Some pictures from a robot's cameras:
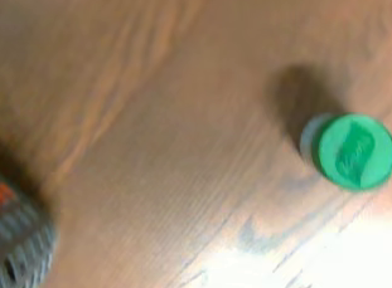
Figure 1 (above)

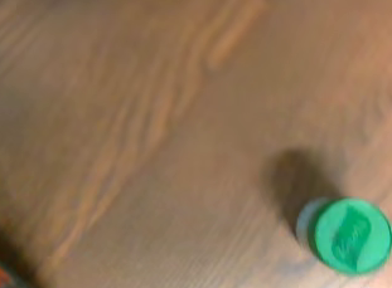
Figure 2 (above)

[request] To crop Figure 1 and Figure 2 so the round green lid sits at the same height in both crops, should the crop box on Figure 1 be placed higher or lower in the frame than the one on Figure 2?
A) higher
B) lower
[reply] A
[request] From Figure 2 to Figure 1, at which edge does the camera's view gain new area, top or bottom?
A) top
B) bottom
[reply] B
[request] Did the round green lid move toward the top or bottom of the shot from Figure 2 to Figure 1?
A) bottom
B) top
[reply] B
